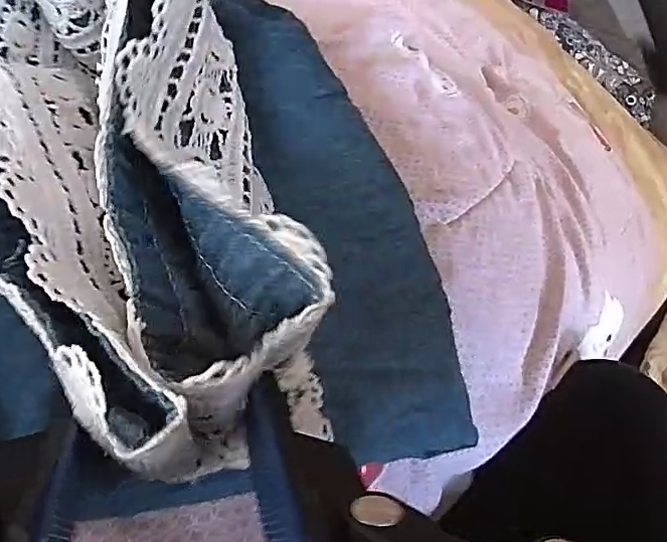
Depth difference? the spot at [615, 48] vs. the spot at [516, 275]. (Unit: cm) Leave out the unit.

89.0

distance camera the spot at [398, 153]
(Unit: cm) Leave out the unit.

31.1

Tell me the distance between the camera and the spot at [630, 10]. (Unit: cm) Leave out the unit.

14.7

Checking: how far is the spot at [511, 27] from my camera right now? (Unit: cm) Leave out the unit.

85.5

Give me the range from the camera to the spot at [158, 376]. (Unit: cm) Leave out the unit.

10.6

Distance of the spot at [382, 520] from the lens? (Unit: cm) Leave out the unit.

8.1

